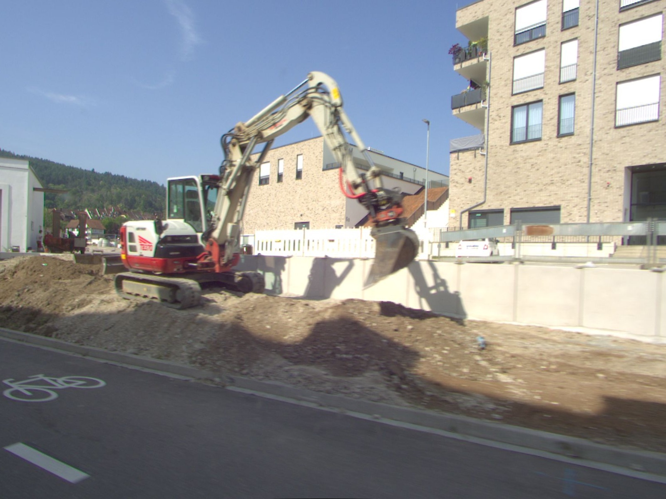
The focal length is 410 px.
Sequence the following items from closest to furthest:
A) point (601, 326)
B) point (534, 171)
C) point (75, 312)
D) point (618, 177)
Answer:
point (601, 326) → point (75, 312) → point (618, 177) → point (534, 171)

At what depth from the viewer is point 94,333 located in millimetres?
7233

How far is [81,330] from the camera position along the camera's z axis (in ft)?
24.3

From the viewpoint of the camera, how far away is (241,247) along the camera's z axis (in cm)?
937

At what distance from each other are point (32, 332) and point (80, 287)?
2.90 meters

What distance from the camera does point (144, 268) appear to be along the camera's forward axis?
8.16 meters

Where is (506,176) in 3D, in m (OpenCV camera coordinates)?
(11.31, -4.55, 27.22)

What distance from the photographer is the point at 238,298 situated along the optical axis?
27.1 feet

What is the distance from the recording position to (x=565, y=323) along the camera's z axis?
7008 millimetres

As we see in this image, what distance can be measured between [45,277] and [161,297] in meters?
5.97

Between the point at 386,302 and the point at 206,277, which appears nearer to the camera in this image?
the point at 386,302

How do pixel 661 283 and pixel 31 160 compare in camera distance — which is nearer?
pixel 661 283

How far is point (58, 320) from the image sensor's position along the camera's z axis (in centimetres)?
847

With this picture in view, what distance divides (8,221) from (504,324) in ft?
101

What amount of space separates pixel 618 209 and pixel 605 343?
802 inches

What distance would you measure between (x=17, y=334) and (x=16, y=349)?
1.17m

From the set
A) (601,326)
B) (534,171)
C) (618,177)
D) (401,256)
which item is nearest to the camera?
(401,256)

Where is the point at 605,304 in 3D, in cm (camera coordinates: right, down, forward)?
(440, 85, 676)

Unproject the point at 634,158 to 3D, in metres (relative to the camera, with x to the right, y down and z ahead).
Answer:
(16.18, -4.71, 22.63)

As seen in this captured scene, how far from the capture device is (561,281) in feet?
23.2

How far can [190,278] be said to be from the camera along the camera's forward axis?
8.46 meters

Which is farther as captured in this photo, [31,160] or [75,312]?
[31,160]

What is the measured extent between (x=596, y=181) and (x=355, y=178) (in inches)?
889
